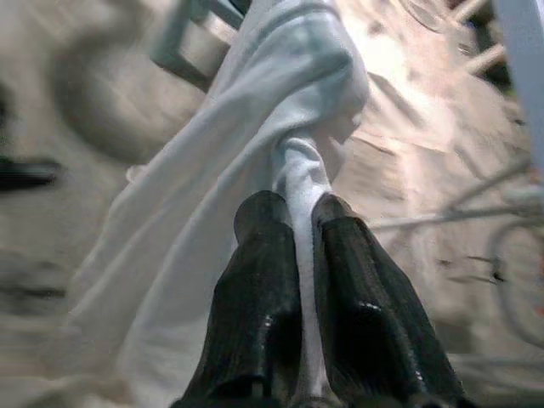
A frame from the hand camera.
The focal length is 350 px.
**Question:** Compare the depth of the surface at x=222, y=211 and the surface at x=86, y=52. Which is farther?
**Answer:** The surface at x=86, y=52.

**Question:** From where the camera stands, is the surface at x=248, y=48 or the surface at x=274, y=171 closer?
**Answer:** The surface at x=274, y=171.

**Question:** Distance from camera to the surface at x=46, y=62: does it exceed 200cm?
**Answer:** No.

